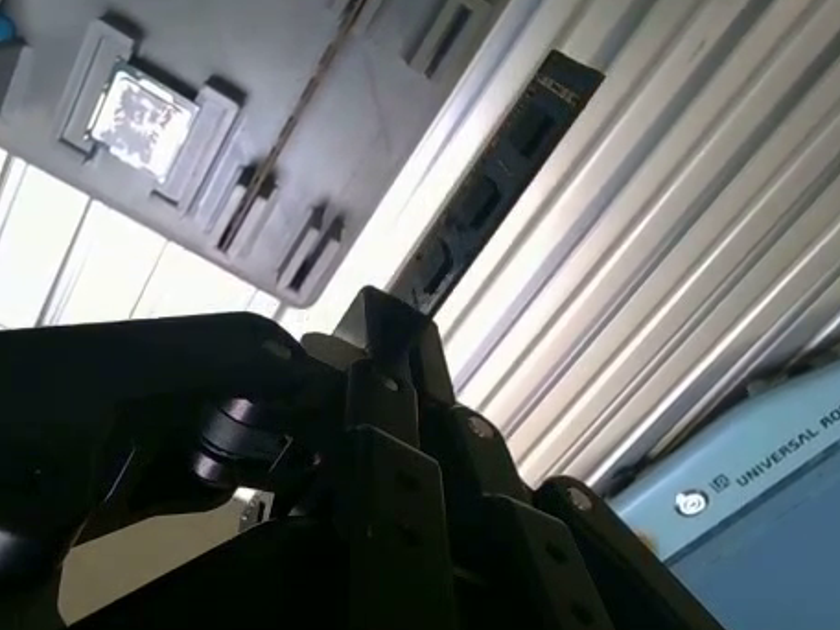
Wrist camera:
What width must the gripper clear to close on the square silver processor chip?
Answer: Just about 3.7 centimeters.
